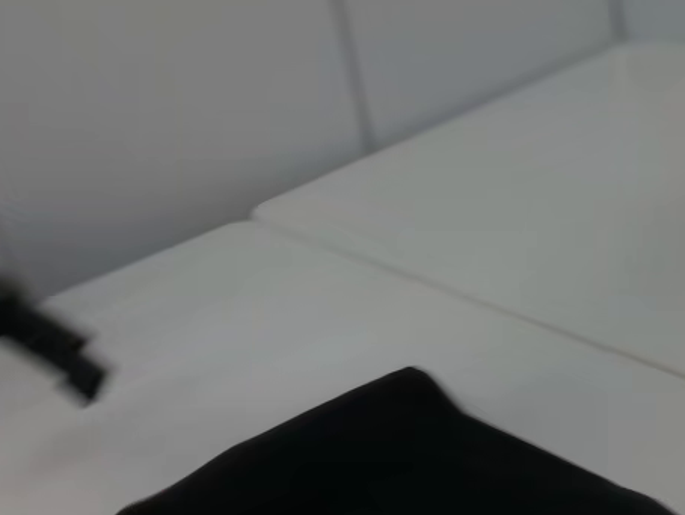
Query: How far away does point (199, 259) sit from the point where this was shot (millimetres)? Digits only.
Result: 804
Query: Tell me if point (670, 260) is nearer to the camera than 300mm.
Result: No
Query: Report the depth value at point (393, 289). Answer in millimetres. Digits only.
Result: 671
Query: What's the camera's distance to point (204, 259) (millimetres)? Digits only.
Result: 802
